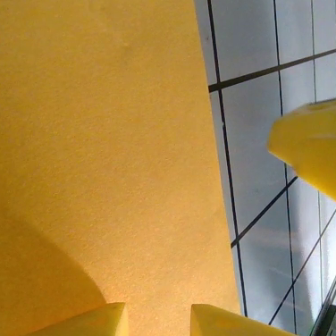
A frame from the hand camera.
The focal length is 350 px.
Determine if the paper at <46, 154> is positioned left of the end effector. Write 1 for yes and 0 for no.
1

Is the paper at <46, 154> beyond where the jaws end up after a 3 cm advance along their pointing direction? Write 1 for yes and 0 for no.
1

